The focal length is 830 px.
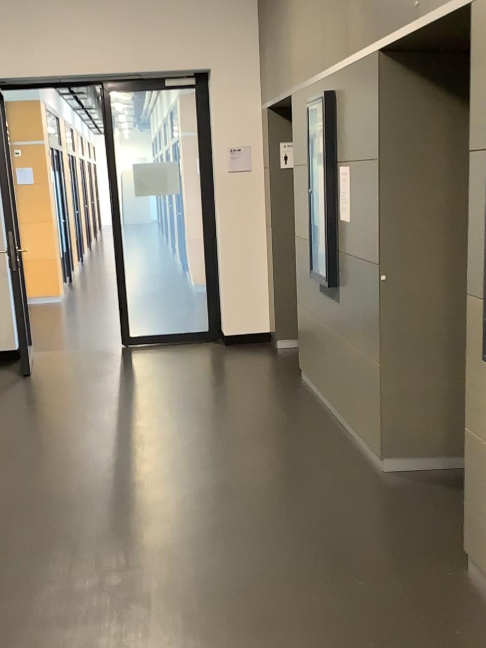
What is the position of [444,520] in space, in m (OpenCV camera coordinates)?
(0.90, 0.88, 3.74)

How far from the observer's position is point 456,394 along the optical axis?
4.35m

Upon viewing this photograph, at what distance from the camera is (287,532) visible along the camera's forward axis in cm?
366

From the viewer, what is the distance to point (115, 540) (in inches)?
143

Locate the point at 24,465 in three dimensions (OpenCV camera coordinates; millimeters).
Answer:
(-1229, 799, 4630)

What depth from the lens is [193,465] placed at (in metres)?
4.56

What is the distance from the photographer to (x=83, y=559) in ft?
11.3

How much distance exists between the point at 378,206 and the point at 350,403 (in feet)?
4.02

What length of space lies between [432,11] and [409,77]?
94 cm

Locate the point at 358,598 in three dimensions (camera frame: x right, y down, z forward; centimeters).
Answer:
(42, 101, 306)

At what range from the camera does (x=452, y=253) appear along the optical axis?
4197 mm

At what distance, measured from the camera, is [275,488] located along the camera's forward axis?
13.7 ft

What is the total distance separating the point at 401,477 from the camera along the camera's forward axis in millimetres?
4282

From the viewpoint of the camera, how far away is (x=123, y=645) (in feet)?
9.19
